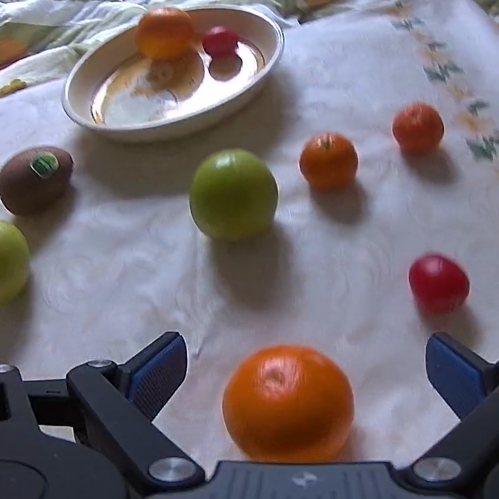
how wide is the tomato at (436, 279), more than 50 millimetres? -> no
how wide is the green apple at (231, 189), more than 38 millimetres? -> yes
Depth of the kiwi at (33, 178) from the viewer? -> roughly 27.8 centimetres
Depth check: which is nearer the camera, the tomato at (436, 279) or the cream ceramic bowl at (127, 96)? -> the tomato
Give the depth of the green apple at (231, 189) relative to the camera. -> roughly 24.2 centimetres
